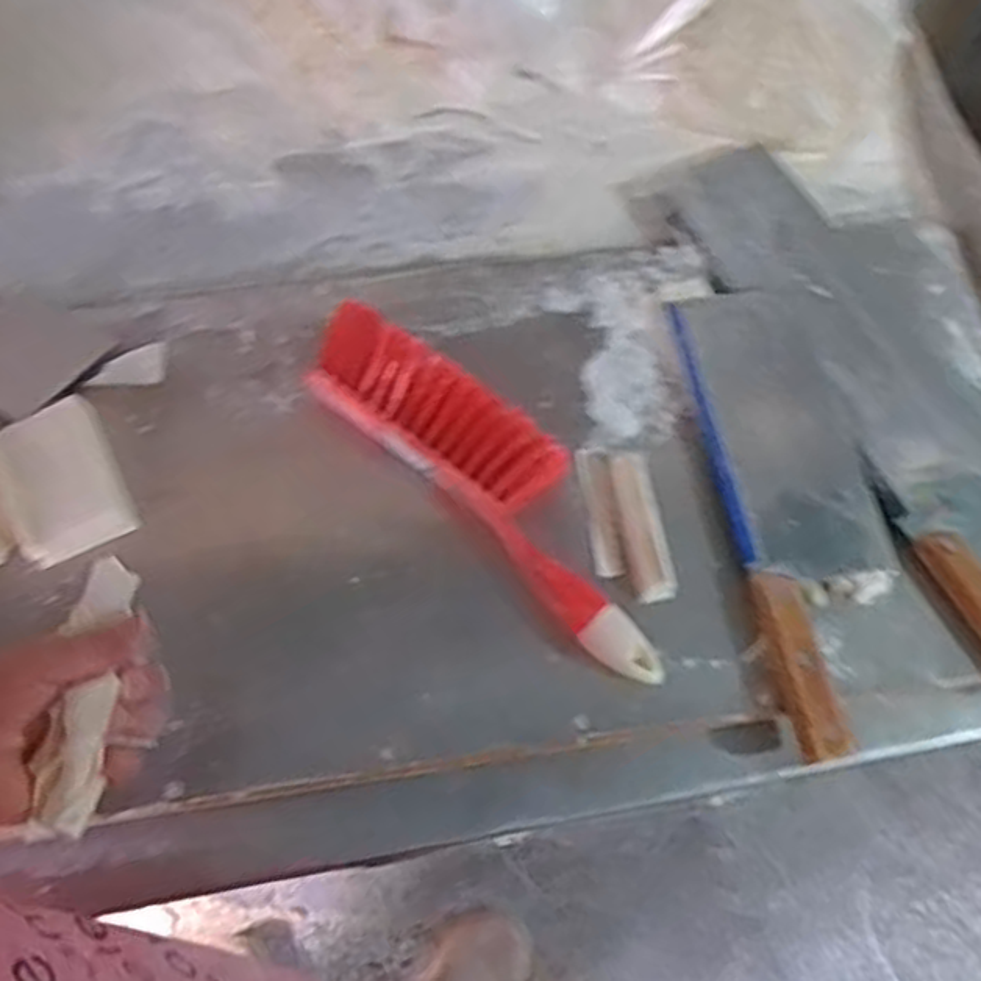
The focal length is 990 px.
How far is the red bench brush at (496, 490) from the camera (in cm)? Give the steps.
Edge pixels: (321, 345), (663, 667)
Physical span parallel to the image plane ≈ 29.7 cm
Apparent span = sqrt((663 - 321)^2 + (667 - 345)^2) = 470 px
Distance = focal length * physical span / apparent span = 990 * 29.7 / 470 = 62.6 cm
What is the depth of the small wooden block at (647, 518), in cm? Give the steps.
Edge pixels: (620, 452), (659, 601)
Physical span parallel to the image plane ≈ 9.8 cm
Apparent span = sqrt((659 - 620)^2 + (601 - 452)^2) = 154 px
Distance = focal length * physical span / apparent span = 990 * 9.8 / 154 = 63.0 cm
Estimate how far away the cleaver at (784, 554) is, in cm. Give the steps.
Edge pixels: (716, 297), (846, 755)
Physical span parallel to the image plane ≈ 31.0 cm
Apparent span = sqrt((846 - 716)^2 + (755 - 297)^2) = 476 px
Distance = focal length * physical span / apparent span = 990 * 31.0 / 476 = 64.5 cm
